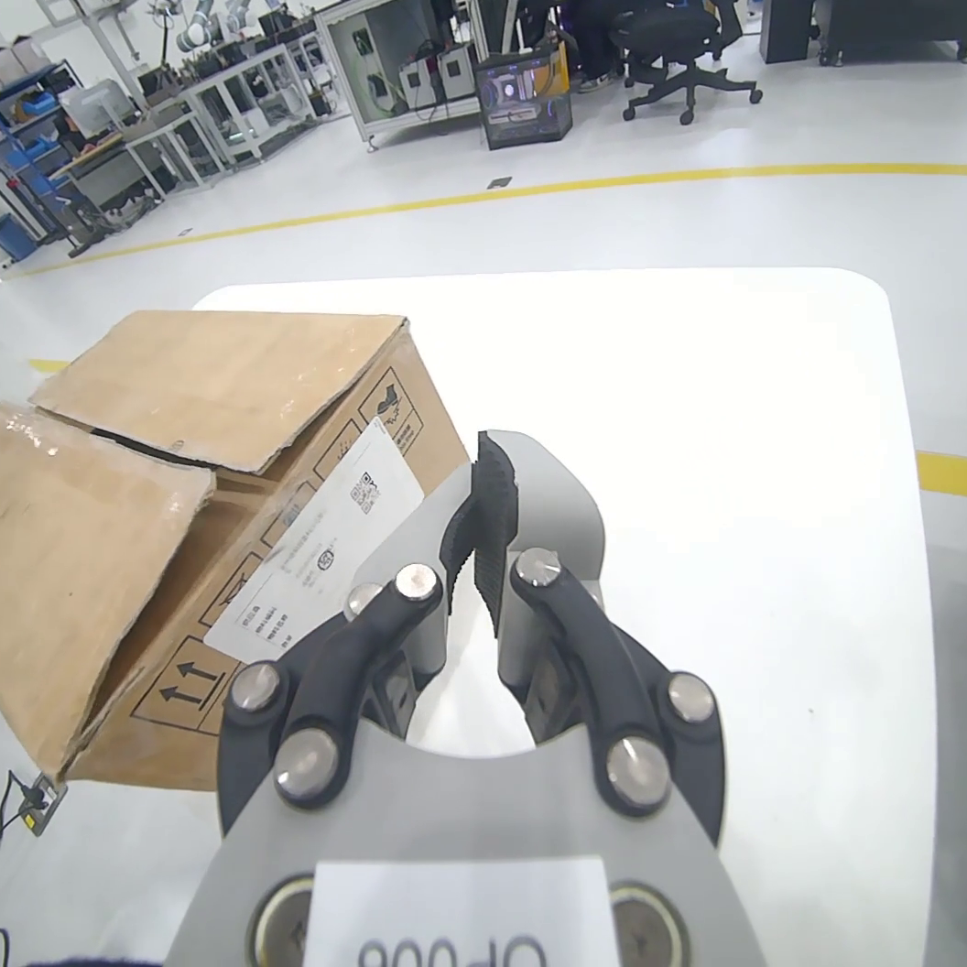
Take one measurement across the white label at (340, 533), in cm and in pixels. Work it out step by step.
Physical size ≈ 12.9 cm
Endpoints: (241, 661), (401, 456)
Size in the image = √((401 − 241)² + (661 − 456)²) = 260 px
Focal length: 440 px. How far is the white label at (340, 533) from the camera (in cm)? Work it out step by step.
Depth = focal length × physical size / size in the image = 440 × 12.9 / 260 = 21.8 cm
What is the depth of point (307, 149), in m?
3.79
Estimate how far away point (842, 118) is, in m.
1.82
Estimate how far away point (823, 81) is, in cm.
210.5
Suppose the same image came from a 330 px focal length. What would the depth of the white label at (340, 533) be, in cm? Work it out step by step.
Depth = focal length × physical size / size in the image = 330 × 12.9 / 260 = 16.4 cm
